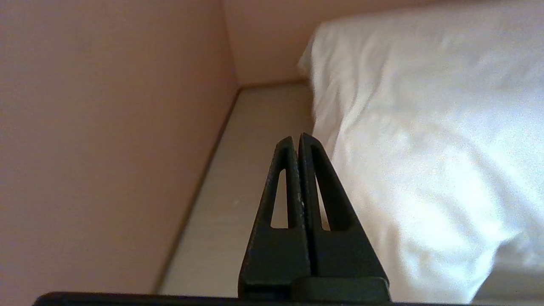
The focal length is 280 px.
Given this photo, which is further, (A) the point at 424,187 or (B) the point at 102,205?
(B) the point at 102,205

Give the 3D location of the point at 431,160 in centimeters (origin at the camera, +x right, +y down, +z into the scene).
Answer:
(28.3, 0.4, 49.8)

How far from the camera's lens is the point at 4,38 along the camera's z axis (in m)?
0.508

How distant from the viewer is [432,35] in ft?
3.394

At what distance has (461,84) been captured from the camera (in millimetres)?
620

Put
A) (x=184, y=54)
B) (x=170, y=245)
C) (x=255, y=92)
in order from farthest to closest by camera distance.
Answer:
(x=255, y=92)
(x=184, y=54)
(x=170, y=245)

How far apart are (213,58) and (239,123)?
444 millimetres

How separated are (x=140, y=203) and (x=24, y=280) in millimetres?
381

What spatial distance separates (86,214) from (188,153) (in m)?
0.629

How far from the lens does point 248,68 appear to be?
2336mm

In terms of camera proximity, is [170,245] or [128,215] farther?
[170,245]

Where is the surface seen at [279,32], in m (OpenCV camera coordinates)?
(0.039, -0.980, 2.142)

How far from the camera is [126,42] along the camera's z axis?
86.5 cm

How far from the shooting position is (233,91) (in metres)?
2.184

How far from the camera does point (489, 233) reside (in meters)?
0.458

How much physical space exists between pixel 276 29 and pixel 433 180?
1.962m

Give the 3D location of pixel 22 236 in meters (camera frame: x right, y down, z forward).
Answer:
(-0.477, 0.148, 0.514)

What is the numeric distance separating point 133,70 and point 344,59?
0.691 m

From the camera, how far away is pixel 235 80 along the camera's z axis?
2.283m

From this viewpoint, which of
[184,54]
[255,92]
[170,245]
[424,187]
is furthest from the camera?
[255,92]

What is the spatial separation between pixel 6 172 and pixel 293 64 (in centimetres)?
209.8

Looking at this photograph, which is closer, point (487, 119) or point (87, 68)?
point (487, 119)

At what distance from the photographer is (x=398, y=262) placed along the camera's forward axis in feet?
1.636
